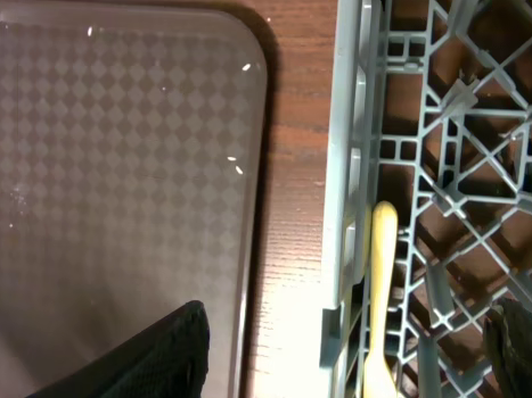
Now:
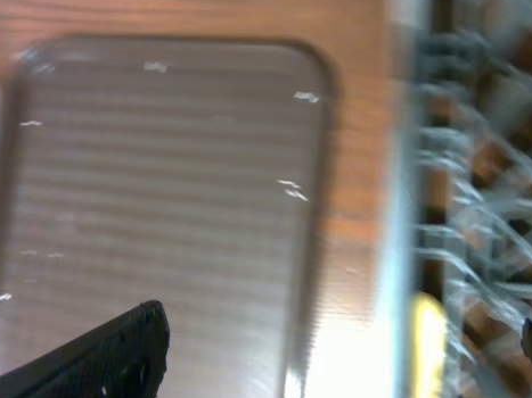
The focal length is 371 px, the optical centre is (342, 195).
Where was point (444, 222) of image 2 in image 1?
[406, 130]
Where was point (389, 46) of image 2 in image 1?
out of view
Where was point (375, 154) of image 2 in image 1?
hidden
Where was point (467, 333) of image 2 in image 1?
[425, 240]
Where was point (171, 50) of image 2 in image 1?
out of view
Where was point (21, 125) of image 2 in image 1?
out of view
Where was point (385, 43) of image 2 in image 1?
out of view
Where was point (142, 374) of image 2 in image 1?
on the gripper
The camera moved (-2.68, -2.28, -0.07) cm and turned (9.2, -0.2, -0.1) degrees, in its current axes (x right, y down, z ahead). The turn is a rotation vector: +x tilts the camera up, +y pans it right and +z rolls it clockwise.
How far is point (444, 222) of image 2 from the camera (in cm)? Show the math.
Match in image 1: (406, 130)
Lens distortion: small
Without the rotation = (406, 130) rotated by (-9.2, 0.2, 0.1) degrees = (406, 190)
Shift in x = 406 − 444 = -38 px
Pixels from centre = 406 − 342 = 64 px
Depth = (focal length × move right − pixels from centre × move ahead) / shift = (371 × (-2.68) − 64 × (-0.07)) / (-38) = (-994.28 − (-4.48)) / (-38) = -989.8 / (-38) = 26.0 cm
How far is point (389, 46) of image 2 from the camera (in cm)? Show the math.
Match in image 1: out of view, so can't triangulate
Estimated depth ≈ 28.1 cm
